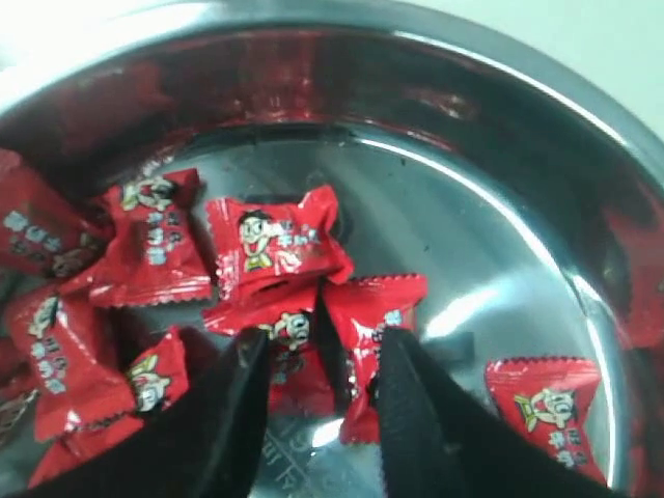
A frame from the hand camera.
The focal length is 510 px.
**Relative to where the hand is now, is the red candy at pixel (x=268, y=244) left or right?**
left

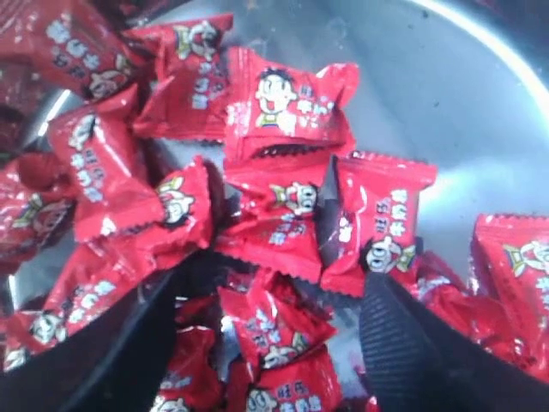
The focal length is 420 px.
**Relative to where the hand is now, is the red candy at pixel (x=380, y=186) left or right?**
right

